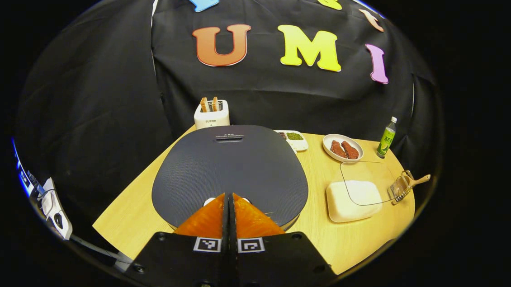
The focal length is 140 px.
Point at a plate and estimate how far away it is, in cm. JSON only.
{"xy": [343, 148], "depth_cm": 49.0}
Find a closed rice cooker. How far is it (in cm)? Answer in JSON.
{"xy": [229, 169], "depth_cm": 17.5}
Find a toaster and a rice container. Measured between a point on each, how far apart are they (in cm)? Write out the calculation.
Toaster: at (211, 114), depth ≈ 45.1 cm
Rice container: at (346, 201), depth ≈ 23.3 cm
Gap in the image plane ≈ 42.6 cm
Depth gap = 45.1 − 23.3 = 21.8 cm
Distance = √(gap in the image plane² + depth gap²) = √(42.6² + 21.8²) = 47.9 cm
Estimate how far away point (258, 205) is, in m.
0.134
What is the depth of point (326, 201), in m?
0.289
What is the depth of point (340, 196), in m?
0.253
